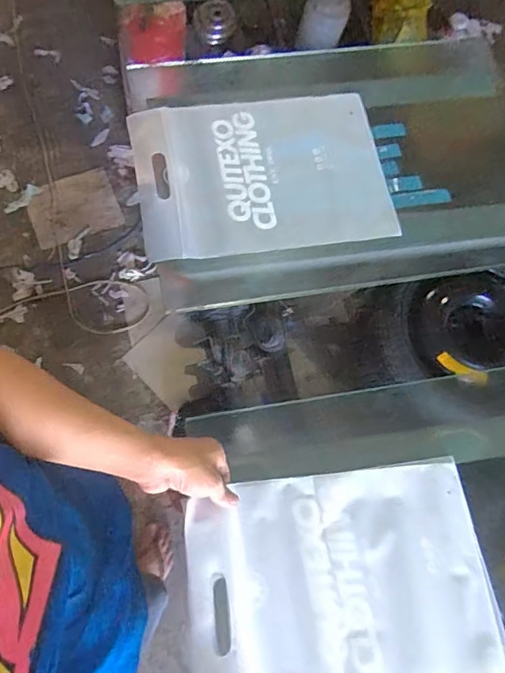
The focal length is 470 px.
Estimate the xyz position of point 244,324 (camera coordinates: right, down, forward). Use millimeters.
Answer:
(-36, -36, 1432)

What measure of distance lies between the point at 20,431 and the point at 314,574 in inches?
14.52

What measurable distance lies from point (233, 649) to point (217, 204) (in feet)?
1.784

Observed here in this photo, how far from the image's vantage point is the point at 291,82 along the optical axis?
75.0 centimetres

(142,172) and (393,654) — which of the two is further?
(142,172)

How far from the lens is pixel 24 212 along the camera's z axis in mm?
1494

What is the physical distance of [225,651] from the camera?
0.487 m

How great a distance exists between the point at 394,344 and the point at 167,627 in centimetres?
99.6

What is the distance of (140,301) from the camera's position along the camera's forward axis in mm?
1524

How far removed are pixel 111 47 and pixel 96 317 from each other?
1.167 meters

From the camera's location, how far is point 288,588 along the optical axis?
553mm

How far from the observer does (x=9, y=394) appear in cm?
40.1

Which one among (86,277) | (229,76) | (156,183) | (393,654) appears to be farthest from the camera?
(86,277)

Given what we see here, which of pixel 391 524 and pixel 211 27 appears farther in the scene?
pixel 211 27

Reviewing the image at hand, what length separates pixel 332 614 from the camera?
0.549 m

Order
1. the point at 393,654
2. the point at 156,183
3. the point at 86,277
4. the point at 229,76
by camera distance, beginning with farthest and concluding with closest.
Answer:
the point at 86,277
the point at 229,76
the point at 156,183
the point at 393,654

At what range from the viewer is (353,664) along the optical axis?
21.33 inches

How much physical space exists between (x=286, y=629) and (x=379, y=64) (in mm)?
811

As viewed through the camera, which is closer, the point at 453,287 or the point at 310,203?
the point at 310,203

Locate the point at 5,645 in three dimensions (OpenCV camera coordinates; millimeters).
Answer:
(-169, 209, 304)

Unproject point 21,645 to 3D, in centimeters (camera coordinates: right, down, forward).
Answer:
(-16.4, 21.7, 31.7)

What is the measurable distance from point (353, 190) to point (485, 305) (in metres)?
0.697

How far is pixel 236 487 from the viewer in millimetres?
572
